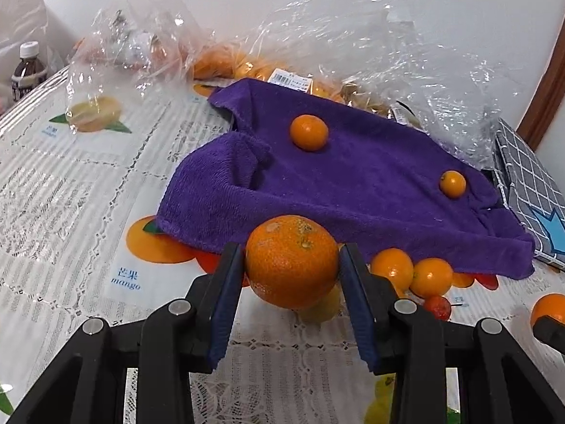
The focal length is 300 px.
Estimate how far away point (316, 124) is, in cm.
29.7
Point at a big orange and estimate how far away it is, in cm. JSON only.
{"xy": [291, 254], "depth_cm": 10.9}
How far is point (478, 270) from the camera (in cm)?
23.4
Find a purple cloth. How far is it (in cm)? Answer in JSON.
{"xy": [369, 187], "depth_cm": 28.8}
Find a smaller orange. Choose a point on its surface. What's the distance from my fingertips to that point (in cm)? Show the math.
Where the fingertips would meet: pixel (290, 251), depth: about 13.1 cm
Smaller orange: pixel (308, 130), depth: about 29.3 cm
Ahead = object depth - fingertip depth = 29.3 - 13.1 = 16.2 cm
Right of the fingertips: about 1.7 cm
Down from the fingertips: about -7.8 cm
Straight-line distance = sqrt(ahead^2 + right^2 + down^2) = sqrt(16.2^2 + 1.7^2 + (-7.8)^2) = 18.1 cm
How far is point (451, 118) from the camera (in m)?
0.41
